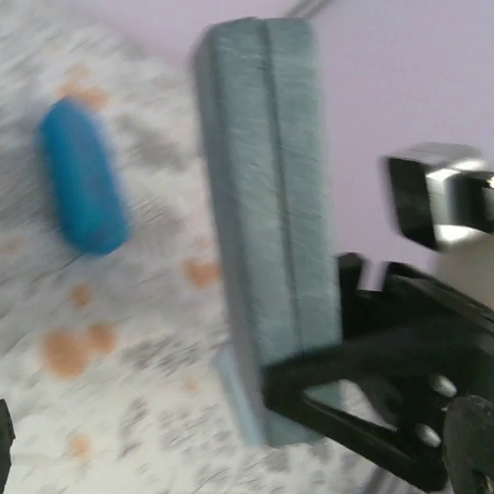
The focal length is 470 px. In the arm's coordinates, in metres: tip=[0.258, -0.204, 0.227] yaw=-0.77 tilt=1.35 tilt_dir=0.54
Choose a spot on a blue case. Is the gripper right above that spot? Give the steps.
Blue case: pixel (86, 188)
Going straight down, the gripper lands: left of the image
Offset right in the image: about 0.030 m
Offset up in the image: about 0.282 m
Image right, in the arm's axes = (cos(yaw), sin(yaw)) = (cos(-0.77), sin(-0.77)) = (0.718, -0.696)
Image up, in the arm's axes = (-sin(yaw), cos(yaw)) = (0.696, 0.718)
Move = offset right * image right + offset up * image up = 0.030 * (0.718, -0.696) + 0.282 * (0.696, 0.718) = (0.218, 0.182) m
New position = tip + move = (0.258, -0.204) + (0.218, 0.182) = (0.476, -0.022) m
Length of the move = sqrt(0.218^2 + 0.182^2) = 0.284 m
Lined up (within 0.02 m)? 0.284 >= 0.02, so no
